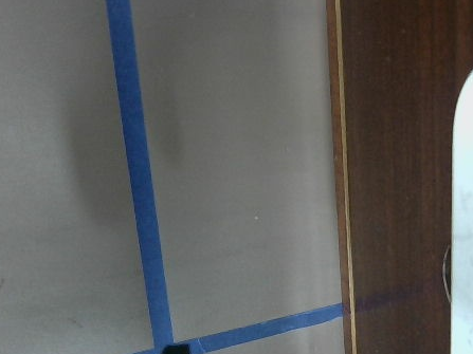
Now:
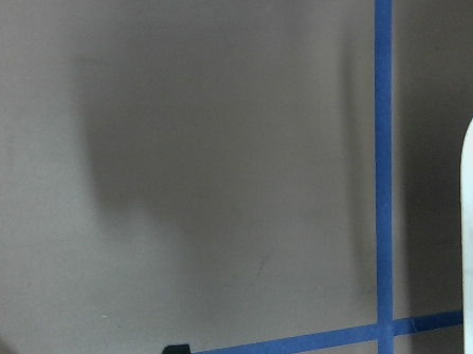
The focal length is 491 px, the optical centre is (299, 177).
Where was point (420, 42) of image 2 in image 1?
[170, 28]
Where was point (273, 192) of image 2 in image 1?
out of view
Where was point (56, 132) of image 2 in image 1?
out of view
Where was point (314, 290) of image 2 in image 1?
[66, 319]
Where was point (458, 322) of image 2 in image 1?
[256, 337]
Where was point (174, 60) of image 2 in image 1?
out of view
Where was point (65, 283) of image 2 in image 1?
out of view
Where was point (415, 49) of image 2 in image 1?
[164, 36]
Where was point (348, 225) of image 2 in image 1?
[101, 244]
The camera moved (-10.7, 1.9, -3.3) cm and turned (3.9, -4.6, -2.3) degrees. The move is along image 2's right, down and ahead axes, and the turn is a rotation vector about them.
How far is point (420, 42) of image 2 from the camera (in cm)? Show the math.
Match in image 1: (170, 28)
Lens distortion: small
Corrected for the turn = (170, 28) rotated by (-3.9, 4.6, 2.3) degrees = (218, 62)
Disparity in x = 218 − 420 = -202 px
Pixels from centre = 218 − 299 = -81 px
Depth = (focal length × move right − pixels from centre × move ahead) / disparity = (491 × (-10.7) − (-81) × (-3.3)) / (-202) = (-5253.7 − 267.3) / (-202) = -5521 / (-202) = 27.3 cm
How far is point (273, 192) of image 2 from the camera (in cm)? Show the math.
Match in image 1: out of view, so can't triangulate
Depth by eye ≈ 26.2 cm
